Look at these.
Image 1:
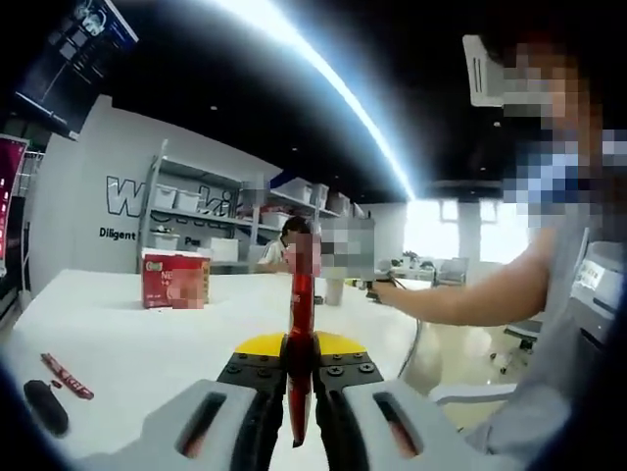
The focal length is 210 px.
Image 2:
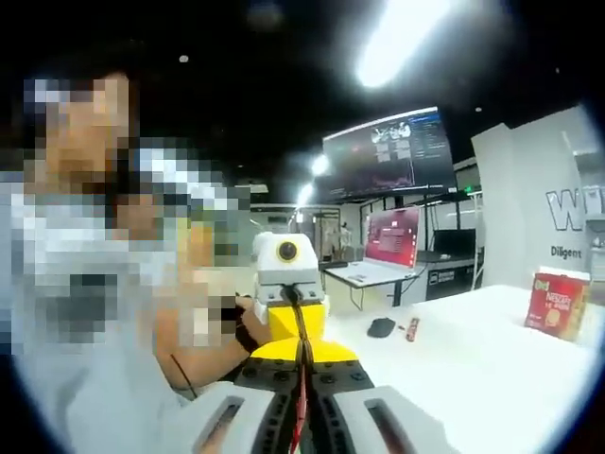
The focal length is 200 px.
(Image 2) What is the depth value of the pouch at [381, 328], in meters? 0.47 m
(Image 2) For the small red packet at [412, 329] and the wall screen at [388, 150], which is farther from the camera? the wall screen
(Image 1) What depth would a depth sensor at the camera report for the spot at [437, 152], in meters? 2.91 m
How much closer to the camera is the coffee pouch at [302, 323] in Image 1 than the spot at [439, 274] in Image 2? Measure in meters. 1.88 m
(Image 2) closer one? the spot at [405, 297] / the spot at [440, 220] the spot at [405, 297]
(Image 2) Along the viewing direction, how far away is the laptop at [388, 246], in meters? 0.79 m
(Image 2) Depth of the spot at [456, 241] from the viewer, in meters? 2.67 m
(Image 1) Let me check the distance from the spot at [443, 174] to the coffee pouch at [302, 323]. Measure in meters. 4.99 m
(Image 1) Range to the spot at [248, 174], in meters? 3.45 m
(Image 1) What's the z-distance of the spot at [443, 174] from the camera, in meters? 3.75 m
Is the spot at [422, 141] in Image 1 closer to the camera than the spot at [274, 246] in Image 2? no
